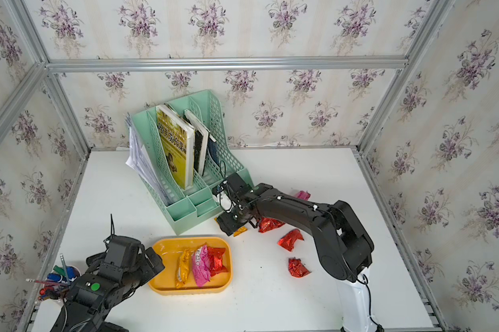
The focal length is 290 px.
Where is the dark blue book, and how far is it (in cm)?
(213, 152), 105.8 cm
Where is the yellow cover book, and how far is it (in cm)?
(178, 136), 94.6 cm
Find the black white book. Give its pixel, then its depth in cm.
(201, 133), 98.2 cm
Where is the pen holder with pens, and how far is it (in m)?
(62, 275), 0.782 m
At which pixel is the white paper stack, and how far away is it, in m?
(137, 159), 0.796 m
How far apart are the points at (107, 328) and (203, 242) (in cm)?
34.8
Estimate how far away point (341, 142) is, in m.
1.280
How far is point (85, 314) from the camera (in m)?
0.508
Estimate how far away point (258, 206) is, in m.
0.701
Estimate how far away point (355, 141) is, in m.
1.278
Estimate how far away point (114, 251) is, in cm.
59.5
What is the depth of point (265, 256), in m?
0.928
